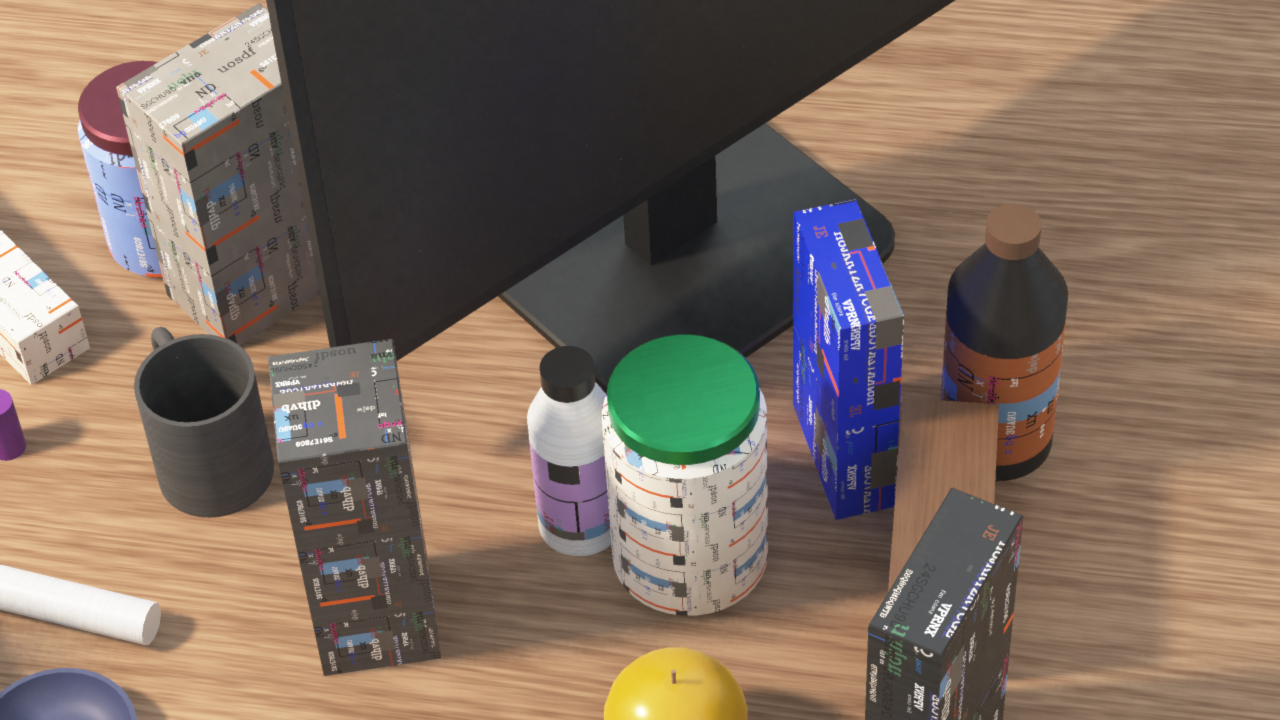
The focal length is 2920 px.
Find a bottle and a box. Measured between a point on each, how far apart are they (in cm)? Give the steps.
Bottle: pixel (569, 454), depth ≈ 161.3 cm
Box: pixel (846, 358), depth ≈ 158.5 cm
Offset across the image ≈ 16.0 cm
Depth offset = 161.3 - 158.5 = 2.8 cm
Straight-line distance = √(offset across the image² + depth offset²) = √(16.0² + 2.8²) = 16.2 cm
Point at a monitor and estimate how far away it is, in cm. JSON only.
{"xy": [561, 149], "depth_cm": 166.3}
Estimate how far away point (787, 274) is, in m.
1.807
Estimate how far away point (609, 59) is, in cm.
164.4
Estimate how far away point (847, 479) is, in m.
1.667
